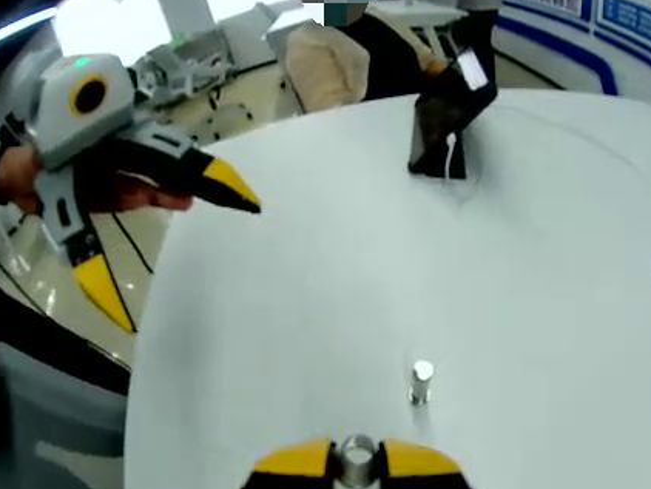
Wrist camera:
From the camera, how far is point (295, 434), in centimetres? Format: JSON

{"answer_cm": 21.0}

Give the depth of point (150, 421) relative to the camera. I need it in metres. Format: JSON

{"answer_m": 0.238}

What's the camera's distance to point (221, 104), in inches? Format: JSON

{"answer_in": 122.4}

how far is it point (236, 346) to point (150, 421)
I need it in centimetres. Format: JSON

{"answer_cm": 11.7}

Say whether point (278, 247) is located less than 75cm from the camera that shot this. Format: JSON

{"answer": true}

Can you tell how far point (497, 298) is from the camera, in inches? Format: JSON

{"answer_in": 9.7}

